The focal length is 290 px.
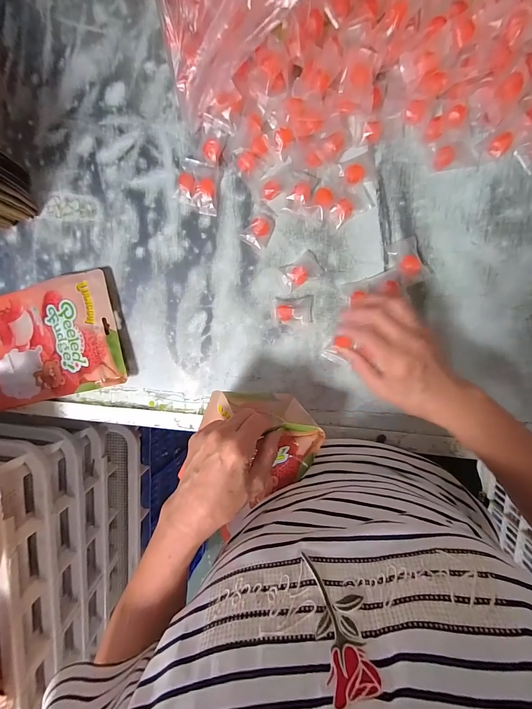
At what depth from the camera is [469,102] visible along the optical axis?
31.0 cm

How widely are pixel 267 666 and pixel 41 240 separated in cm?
52.5

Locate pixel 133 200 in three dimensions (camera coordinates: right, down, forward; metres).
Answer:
(-0.175, -0.204, 0.390)

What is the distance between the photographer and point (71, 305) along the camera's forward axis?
1.303 ft

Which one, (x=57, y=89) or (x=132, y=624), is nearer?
(x=132, y=624)

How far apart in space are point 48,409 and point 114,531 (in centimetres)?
36.7

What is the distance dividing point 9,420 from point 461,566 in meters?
0.775

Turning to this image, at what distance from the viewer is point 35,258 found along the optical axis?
41.8 centimetres

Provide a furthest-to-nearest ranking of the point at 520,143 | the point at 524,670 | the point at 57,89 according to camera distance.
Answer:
the point at 57,89
the point at 520,143
the point at 524,670

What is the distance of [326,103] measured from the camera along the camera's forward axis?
33.0 cm

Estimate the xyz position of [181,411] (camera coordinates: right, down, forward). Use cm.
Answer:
(-11.6, 7.9, 40.7)

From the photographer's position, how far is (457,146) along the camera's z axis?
334 mm

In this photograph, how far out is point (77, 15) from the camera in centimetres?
37.6

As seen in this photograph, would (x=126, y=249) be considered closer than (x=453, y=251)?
No

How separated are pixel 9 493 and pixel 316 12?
25.61 inches

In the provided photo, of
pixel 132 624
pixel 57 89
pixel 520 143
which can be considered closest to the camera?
pixel 132 624

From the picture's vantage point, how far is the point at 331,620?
194 millimetres

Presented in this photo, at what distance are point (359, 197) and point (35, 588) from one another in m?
0.695

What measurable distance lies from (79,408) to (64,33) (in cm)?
49.7

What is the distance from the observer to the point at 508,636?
6.57 inches

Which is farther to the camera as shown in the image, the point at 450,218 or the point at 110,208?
the point at 110,208

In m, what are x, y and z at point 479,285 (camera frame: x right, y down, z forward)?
(0.248, -0.081, 0.343)

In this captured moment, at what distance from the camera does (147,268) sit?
1.298 ft
